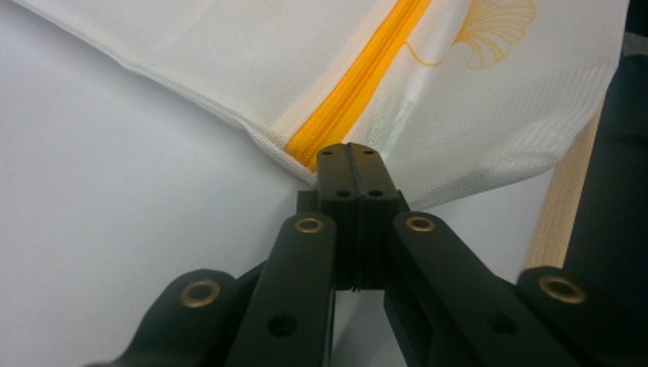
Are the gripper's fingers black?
Yes, they are black.
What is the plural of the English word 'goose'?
Geese.
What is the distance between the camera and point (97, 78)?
Roughly 13.1 cm from the viewpoint.
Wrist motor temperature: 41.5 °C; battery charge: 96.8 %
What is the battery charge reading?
The battery charge is 96.8 %.
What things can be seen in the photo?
A black gripper, a white mesh bag with a yellow-orange zipper and a leaf-like print, a white surface, and a light wooden edge.
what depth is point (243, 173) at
11.4 cm.
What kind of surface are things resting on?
A plain white surface.
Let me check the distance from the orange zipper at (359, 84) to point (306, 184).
About 4.9 cm.
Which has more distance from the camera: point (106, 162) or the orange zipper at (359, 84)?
I think the orange zipper at (359, 84).
